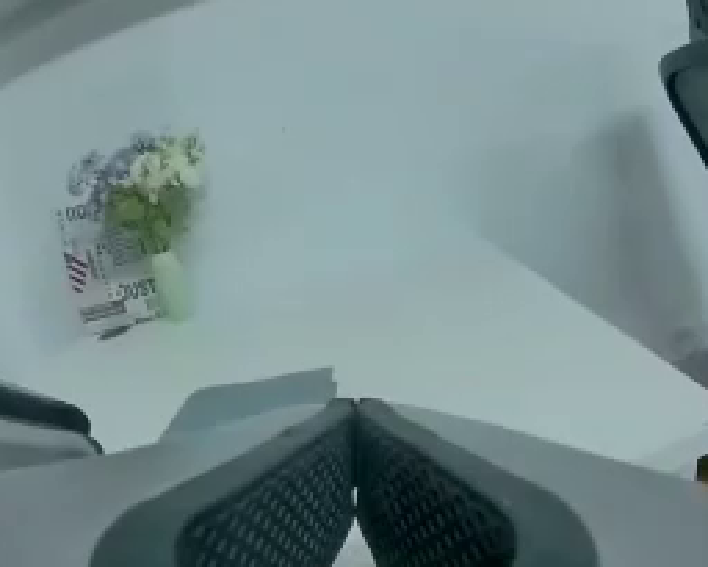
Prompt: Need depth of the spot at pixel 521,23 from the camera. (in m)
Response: 0.661 m.

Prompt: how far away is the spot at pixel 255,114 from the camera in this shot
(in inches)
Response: 28.1 in.

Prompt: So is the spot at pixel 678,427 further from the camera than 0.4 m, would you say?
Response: No.

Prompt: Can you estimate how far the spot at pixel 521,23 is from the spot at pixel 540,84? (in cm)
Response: 12.4 cm.

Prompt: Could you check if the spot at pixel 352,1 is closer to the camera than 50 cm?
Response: No.

